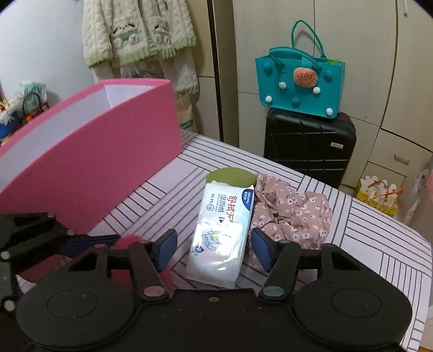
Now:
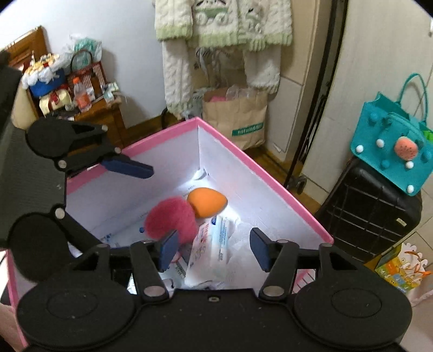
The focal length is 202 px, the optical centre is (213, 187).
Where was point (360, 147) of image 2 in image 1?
[268, 97]
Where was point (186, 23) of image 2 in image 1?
[106, 48]
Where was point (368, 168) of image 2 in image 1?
[283, 112]
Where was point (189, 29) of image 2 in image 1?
[109, 52]
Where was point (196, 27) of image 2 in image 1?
[116, 50]
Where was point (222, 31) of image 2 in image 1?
[135, 48]
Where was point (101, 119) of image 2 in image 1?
hidden
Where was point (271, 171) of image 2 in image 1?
hidden
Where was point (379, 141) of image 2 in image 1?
[280, 83]
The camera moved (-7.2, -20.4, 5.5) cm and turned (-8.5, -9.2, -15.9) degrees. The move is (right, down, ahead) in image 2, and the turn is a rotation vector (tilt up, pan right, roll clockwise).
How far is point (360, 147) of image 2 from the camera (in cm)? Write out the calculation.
Same point in image 1: (268, 97)
Lens distortion: too large to triangulate
Depth by eye ≈ 49.5 cm
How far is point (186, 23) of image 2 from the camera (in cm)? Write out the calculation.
Same point in image 1: (106, 48)
Lens distortion: too large to triangulate
Depth by eye ≈ 46.2 cm
